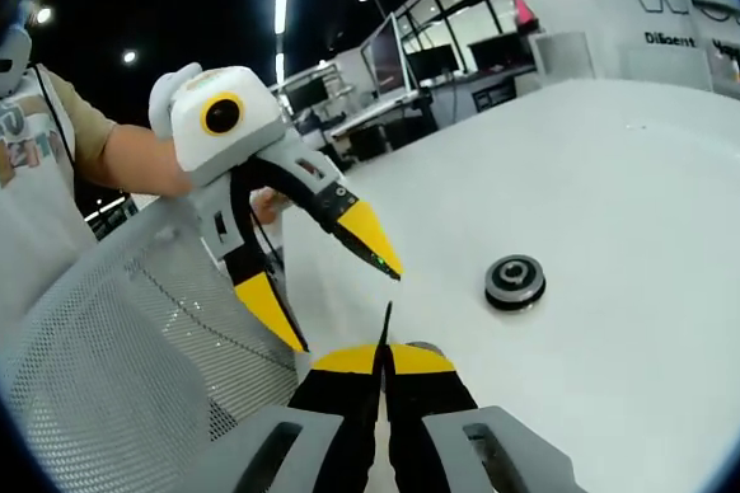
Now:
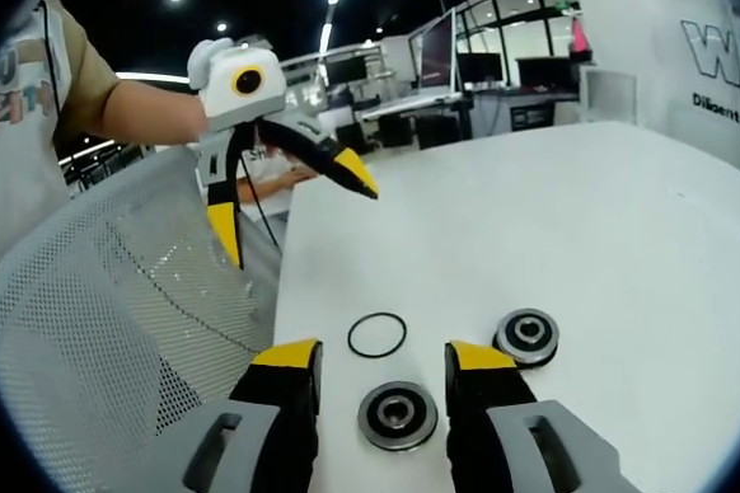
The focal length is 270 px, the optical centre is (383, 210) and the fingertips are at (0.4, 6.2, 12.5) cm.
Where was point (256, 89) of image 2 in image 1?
[235, 124]
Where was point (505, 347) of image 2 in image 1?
[494, 291]
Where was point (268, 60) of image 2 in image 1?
[244, 81]
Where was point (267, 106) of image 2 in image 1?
[257, 140]
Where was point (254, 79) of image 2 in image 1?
[230, 110]
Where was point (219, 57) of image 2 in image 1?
[181, 93]
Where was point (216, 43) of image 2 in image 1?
[176, 76]
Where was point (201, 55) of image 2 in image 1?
[161, 95]
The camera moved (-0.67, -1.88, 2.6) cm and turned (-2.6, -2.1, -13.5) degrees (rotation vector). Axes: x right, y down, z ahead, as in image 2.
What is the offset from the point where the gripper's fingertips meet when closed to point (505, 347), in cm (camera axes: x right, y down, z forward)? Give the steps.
In image 1: (494, 291)
Lens distortion: too large to triangulate
Depth ≈ 13.2 cm
Right of the camera ≈ 7.2 cm
Down from the camera ≈ 8.1 cm
Offset = (right, down, depth) − fingertips = (7.2, 8.1, 13.2) − (0.4, 6.2, 12.5) = (6.8, 1.9, 0.7) cm
Would the fingertips close on that exact spot? no
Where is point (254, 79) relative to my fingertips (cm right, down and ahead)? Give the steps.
In image 1: (230, 110)
Lens distortion: too large to triangulate
Depth ≈ 18.4 cm
Right of the camera ≈ -10.5 cm
Down from the camera ≈ -10.7 cm
Offset = (right, down, depth) − fingertips = (-10.5, -10.7, 18.4) − (0.4, 6.2, 12.5) = (-10.9, -16.9, 5.9) cm
Would the fingertips close on that exact spot? no
